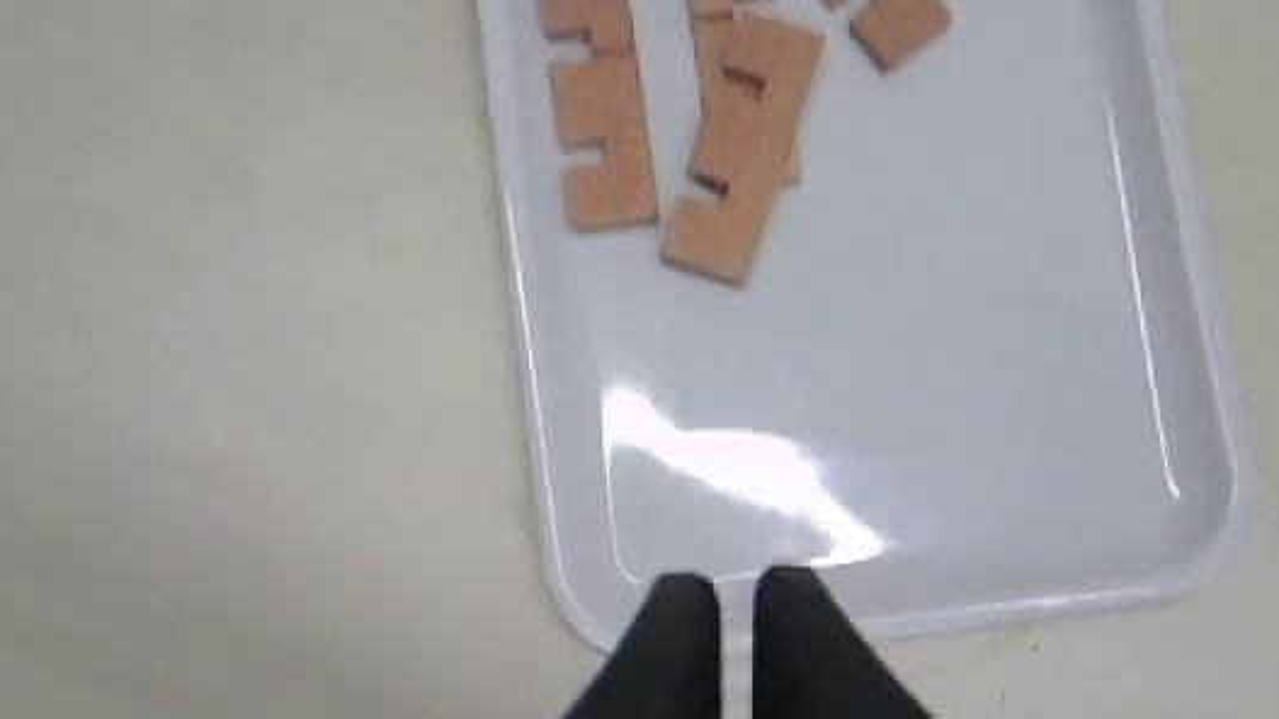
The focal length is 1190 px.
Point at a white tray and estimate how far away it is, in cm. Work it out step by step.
Position in the image: (955, 404)
Edge pixels: (514, 260), (1191, 179)
Size in the image = sqrt((1191 - 514)**2 + (260 - 179)**2) = 682 px
Real size ~ 19.5 cm
Distance from the camera = focal length * real size / size in the image = 1190 * 19.5 / 682 = 34.0 cm
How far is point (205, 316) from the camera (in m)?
0.34
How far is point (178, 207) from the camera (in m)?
0.34
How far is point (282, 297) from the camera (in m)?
0.34
